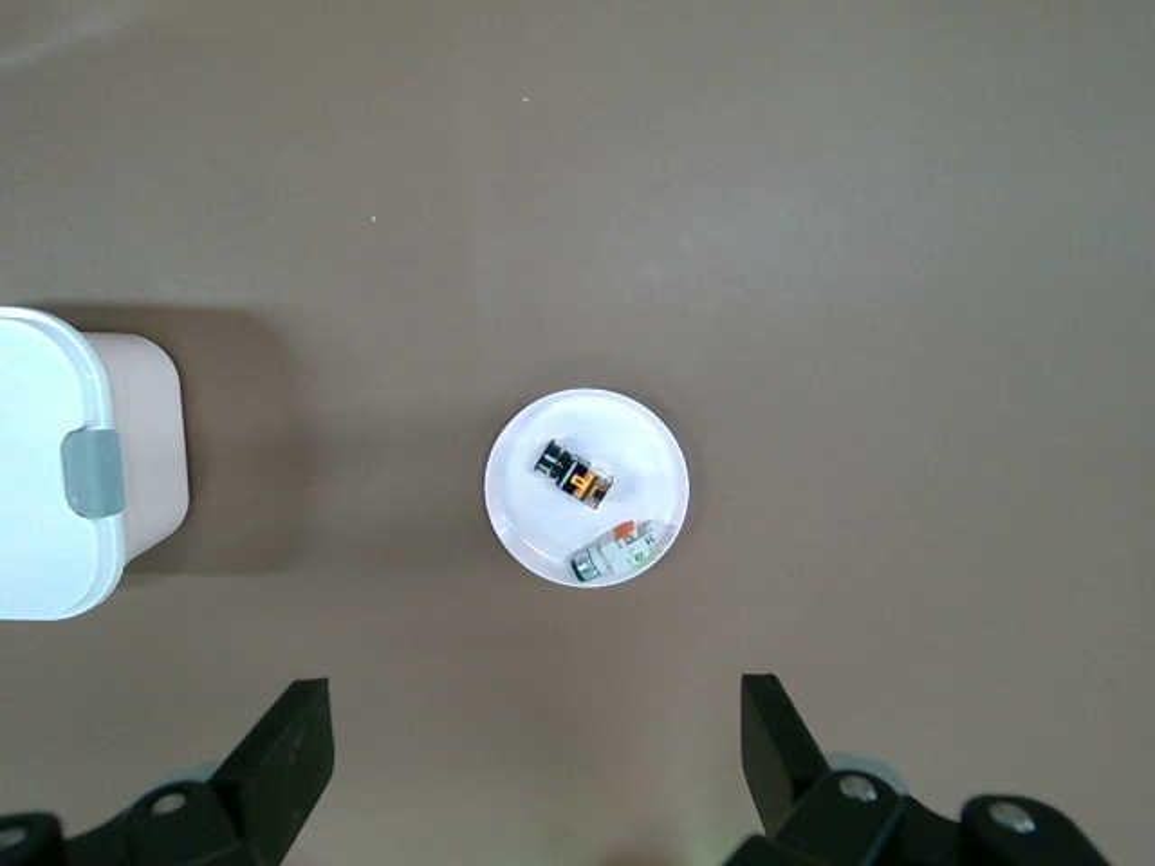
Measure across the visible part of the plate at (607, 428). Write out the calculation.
True size ≈ 18.5 cm
Edge pixels: (484, 488), (688, 488)
Apparent size = 688 − 484 = 204 px
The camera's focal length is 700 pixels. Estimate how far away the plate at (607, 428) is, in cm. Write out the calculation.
Depth = focal length × true size / apparent size = 700 × 18.5 / 204 = 63.5 cm
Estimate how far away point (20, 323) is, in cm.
49.2
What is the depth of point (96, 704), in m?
0.72
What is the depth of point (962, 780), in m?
0.68
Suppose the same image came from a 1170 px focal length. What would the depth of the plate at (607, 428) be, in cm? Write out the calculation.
Depth = focal length × true size / apparent size = 1170 × 18.5 / 204 = 106.1 cm
